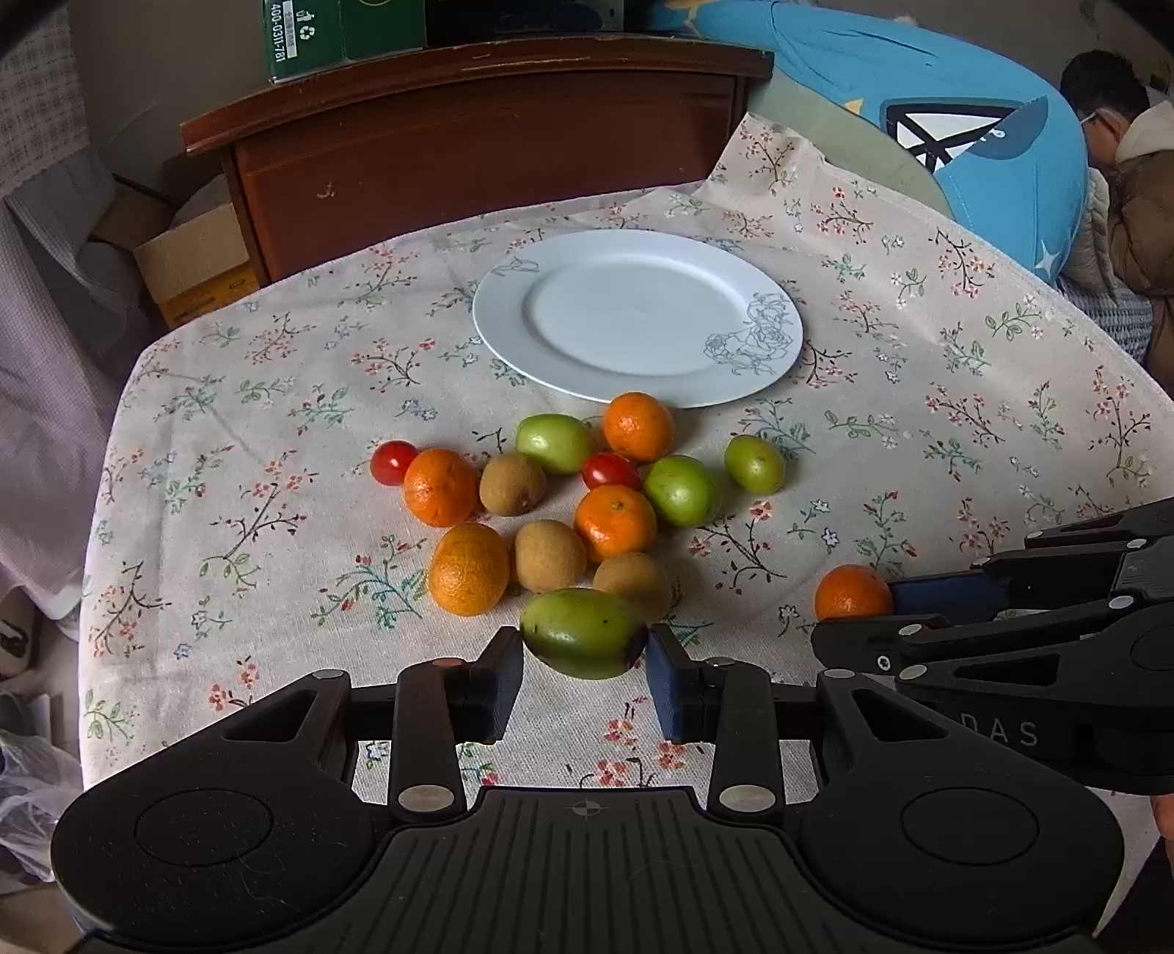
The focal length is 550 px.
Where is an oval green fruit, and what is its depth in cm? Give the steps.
Position in the image: (584, 633)
Opposite edges: (569, 676), (594, 589)
Apparent size = √((594 - 569)² + (676 - 589)²) = 91 px
True size ≈ 2.4 cm
Distance = focal length · true size / apparent size = 550 · 2.4 / 91 = 14.5 cm
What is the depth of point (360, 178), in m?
0.334
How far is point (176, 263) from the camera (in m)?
0.386
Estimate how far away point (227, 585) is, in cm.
20.7
